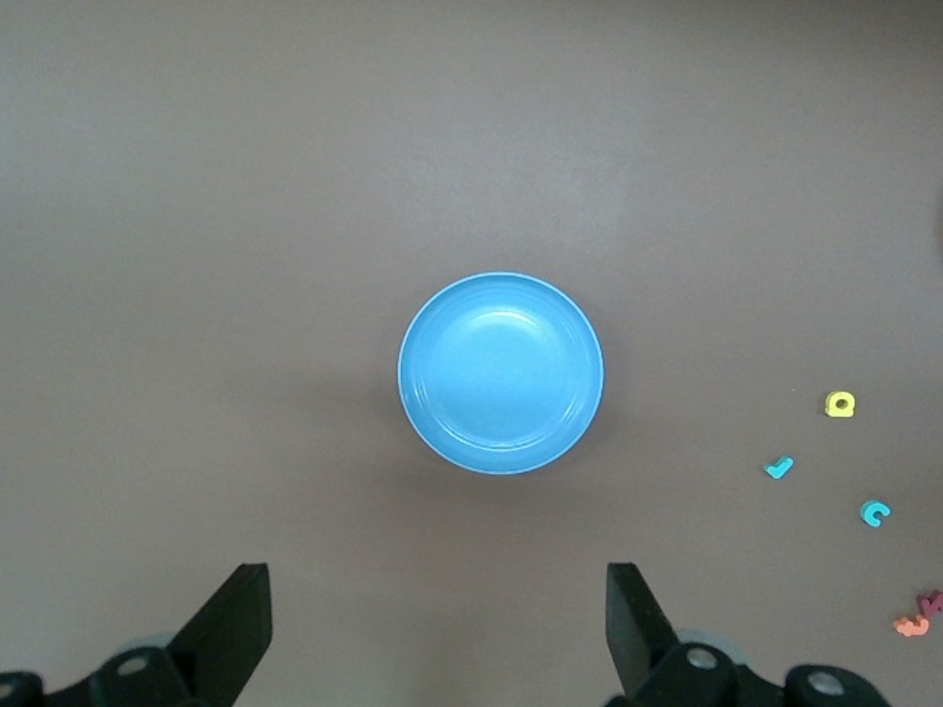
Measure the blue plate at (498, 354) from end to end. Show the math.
Physical size ≈ 19.7 cm
Opposite edges: (398, 373), (603, 373)
Size in pixels = 603 − 398 = 205 px
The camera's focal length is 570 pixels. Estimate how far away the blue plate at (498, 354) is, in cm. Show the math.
Depth = focal length × physical size ÷ size in pixels = 570 × 19.7 ÷ 205 = 54.8 cm
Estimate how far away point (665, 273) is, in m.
0.551
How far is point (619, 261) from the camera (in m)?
0.551
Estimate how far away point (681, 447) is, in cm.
57.5
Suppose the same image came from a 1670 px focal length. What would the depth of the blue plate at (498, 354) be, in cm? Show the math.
Depth = focal length × physical size ÷ size in pixels = 1670 × 19.7 ÷ 205 = 160.5 cm
